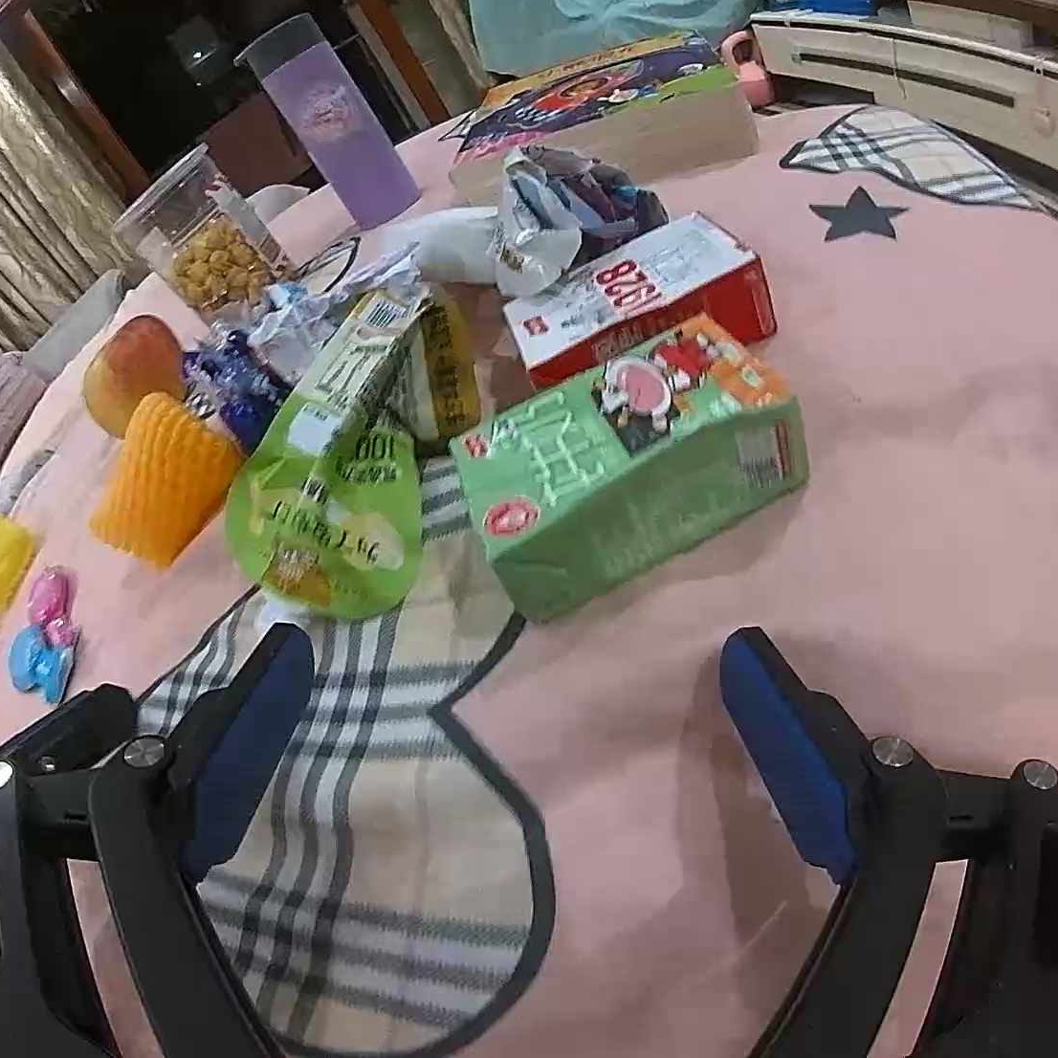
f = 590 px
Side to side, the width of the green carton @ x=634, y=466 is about 5.6 centimeters.
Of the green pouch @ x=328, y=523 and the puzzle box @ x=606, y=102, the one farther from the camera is the puzzle box.
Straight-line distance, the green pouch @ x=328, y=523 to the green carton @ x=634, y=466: 9.9 centimeters.
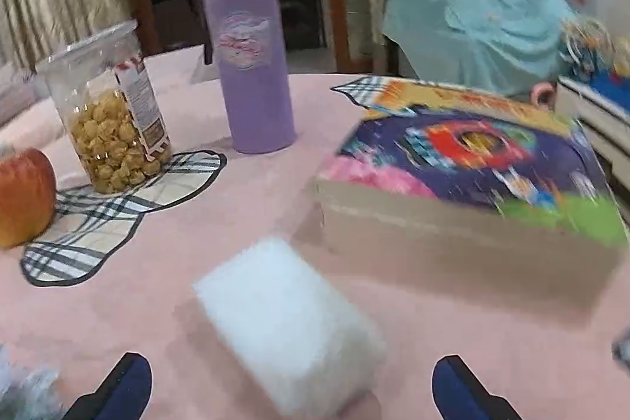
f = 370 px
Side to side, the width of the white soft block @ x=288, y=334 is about 4.8 centimeters.
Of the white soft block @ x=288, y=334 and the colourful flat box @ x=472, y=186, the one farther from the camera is the colourful flat box.
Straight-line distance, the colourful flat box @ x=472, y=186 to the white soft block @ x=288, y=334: 12.3 centimeters.
